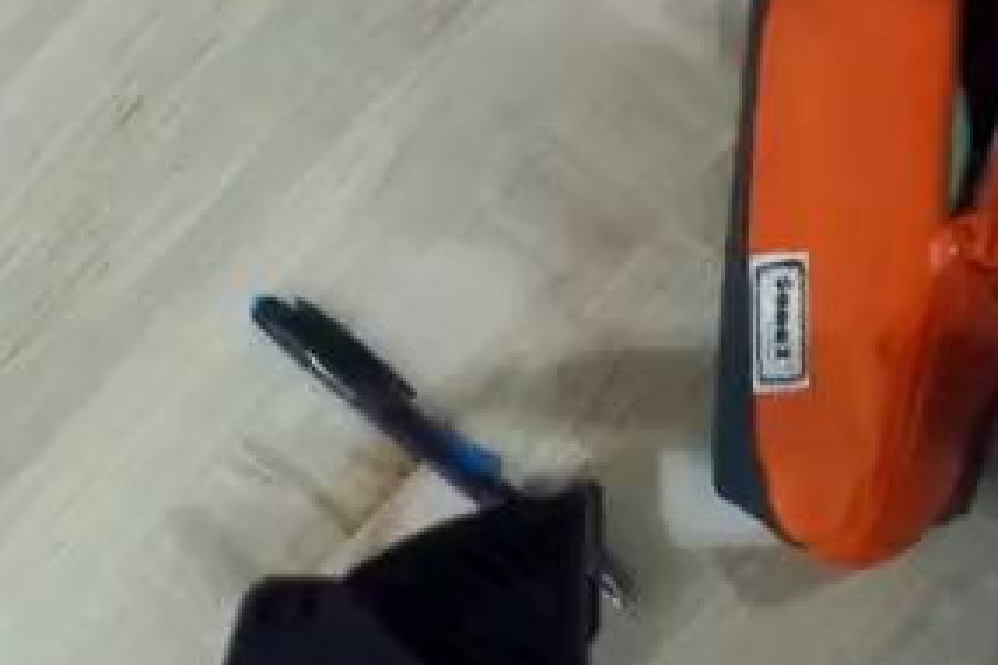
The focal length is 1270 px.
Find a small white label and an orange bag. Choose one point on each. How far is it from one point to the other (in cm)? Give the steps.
Small white label: at (779, 271), depth ≈ 34.5 cm
Orange bag: at (905, 148), depth ≈ 30.2 cm
Offset across the image ≈ 3.3 cm
Depth offset = 34.5 − 30.2 = 4.3 cm
Distance = √(offset across the image² + depth offset²) = √(3.3² + 4.3²) = 5.4 cm
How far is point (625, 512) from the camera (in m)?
0.390
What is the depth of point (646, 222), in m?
0.394
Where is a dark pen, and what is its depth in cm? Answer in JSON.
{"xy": [299, 323], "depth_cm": 39.4}
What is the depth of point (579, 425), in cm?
39.2
